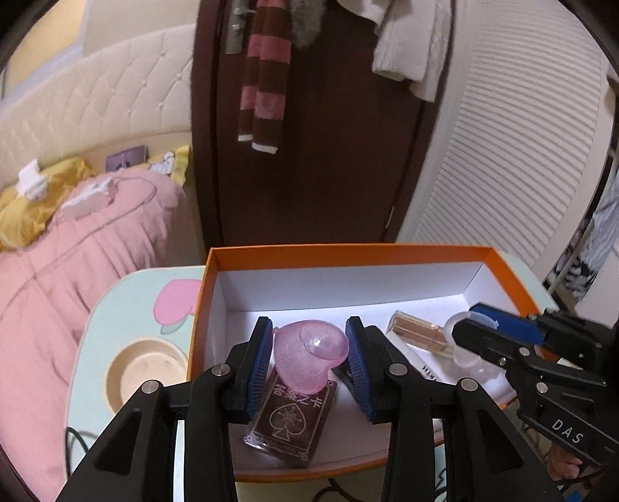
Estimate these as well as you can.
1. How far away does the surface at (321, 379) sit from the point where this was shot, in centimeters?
11 cm from the camera.
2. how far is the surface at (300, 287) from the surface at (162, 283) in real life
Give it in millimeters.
Estimated: 133 mm.
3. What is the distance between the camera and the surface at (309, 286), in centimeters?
The surface at (309, 286) sits about 17 cm away.
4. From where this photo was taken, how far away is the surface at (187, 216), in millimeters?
Around 564 mm.
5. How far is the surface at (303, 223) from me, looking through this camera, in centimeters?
Close to 88 cm.
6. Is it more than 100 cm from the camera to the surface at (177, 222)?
No
